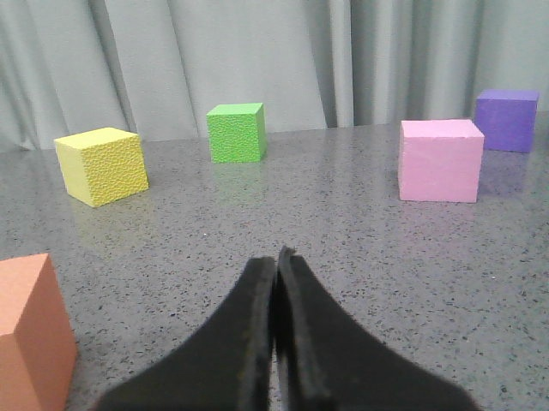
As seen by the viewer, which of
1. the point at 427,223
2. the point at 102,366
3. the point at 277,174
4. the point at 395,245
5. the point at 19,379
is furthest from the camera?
the point at 277,174

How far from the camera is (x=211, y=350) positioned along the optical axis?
0.070 meters

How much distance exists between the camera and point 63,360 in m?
0.201

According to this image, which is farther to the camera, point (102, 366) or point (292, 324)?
point (102, 366)

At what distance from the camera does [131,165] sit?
425 millimetres

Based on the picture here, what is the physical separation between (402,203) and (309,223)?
0.090 meters

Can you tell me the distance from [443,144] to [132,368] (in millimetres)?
283

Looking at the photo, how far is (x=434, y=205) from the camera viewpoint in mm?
364

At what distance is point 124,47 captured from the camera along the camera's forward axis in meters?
0.584

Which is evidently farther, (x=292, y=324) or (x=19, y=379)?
(x=19, y=379)

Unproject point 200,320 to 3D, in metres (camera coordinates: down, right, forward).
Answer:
(0.077, -0.043, 0.243)

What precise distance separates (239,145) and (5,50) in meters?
0.374

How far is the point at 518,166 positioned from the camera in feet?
1.444

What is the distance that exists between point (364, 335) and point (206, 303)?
0.641ft

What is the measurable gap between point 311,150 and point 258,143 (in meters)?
0.078

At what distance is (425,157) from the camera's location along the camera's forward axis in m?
0.360

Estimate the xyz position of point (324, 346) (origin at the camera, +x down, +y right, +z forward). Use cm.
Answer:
(2.7, 0.8, 7.1)

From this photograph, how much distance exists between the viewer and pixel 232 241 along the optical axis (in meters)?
0.325

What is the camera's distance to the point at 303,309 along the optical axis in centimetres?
8.6

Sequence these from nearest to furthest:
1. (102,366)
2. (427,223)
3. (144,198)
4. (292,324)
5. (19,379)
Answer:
(292,324), (19,379), (102,366), (427,223), (144,198)

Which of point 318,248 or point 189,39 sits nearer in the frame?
point 318,248

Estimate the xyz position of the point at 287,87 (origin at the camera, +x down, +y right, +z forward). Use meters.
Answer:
(-0.146, 0.019, 0.624)
